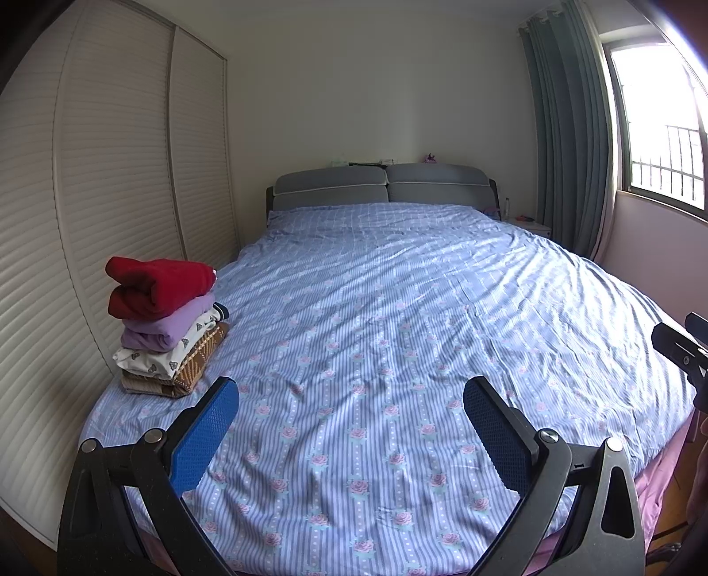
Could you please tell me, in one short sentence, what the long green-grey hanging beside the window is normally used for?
It is a curtain, normally used to block light and give privacy.
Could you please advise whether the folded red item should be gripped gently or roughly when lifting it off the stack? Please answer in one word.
Gently
Range to the bed at (398, 319)? Tell me briefly.
Roughly 0.60 metres.
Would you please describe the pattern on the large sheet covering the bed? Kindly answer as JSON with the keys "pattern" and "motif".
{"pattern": "stripes", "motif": "pink flowers"}
